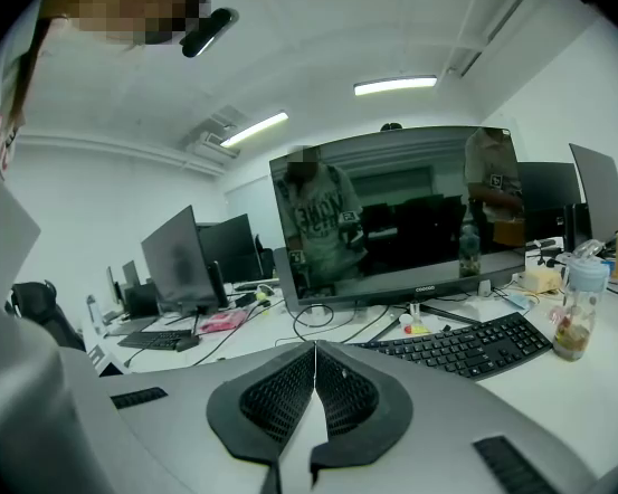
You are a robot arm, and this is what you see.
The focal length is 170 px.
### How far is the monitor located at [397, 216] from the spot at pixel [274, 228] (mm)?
About 3167 millimetres.

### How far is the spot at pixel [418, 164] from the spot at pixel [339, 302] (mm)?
About 355 millimetres.

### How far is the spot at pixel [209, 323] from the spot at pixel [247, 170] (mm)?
About 3535 millimetres.

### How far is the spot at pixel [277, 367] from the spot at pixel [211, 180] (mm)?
About 4510 millimetres.

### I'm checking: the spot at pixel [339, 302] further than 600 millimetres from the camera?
No.

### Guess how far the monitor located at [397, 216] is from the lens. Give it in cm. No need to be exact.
About 33 centimetres.

